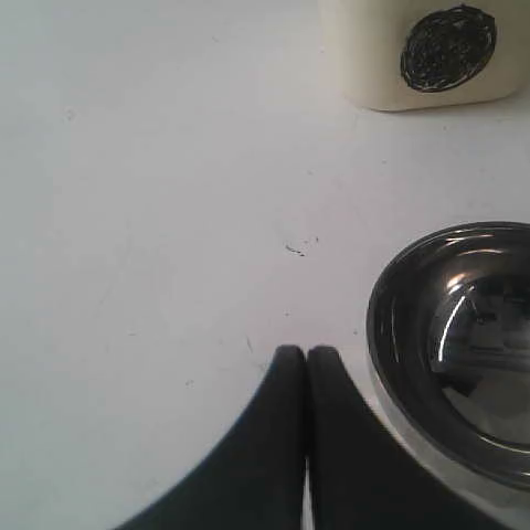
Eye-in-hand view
distance from fingertips to the steel bowl @ (515, 354)	6 in.
the circle bin @ (438, 50) horizontal offset from tool tip	4 in to the right.
remaining stroke from the fingertips to the circle bin @ (438, 50)	12 in.
Vertical direction from the gripper's centerline to the circle bin @ (438, 50) in wrist view	Up.
